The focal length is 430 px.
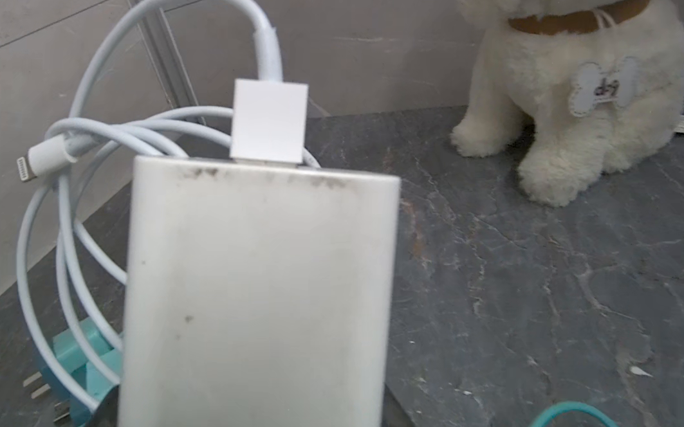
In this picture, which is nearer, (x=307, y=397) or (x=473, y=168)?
(x=307, y=397)

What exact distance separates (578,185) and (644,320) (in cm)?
10.7

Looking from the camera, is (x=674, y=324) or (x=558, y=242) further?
(x=558, y=242)

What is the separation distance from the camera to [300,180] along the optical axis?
0.228 feet

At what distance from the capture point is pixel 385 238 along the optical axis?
74 mm

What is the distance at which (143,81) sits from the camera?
2.101 ft

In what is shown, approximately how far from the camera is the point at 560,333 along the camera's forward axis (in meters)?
0.286

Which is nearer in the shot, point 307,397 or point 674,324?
point 307,397

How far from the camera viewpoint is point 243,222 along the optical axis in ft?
0.222

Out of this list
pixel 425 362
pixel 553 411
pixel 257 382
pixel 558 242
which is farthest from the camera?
pixel 558 242

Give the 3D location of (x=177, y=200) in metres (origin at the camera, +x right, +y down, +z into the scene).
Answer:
(-0.026, -0.002, 0.065)

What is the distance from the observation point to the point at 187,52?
0.665 meters

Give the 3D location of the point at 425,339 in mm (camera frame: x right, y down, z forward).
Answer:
(48, 72, 297)

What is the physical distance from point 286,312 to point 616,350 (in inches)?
10.09

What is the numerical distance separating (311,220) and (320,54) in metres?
0.579

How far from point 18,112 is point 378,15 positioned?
1.552 ft

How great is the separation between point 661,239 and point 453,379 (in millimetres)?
162

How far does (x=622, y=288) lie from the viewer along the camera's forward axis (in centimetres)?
30.3

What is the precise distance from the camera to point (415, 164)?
0.456 meters

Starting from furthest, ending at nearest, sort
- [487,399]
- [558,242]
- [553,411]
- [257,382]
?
[558,242] → [487,399] → [553,411] → [257,382]

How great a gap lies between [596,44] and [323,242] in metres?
0.329

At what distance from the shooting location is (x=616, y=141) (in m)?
0.368

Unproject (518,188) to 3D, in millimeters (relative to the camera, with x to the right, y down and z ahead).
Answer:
(139, -22, 394)
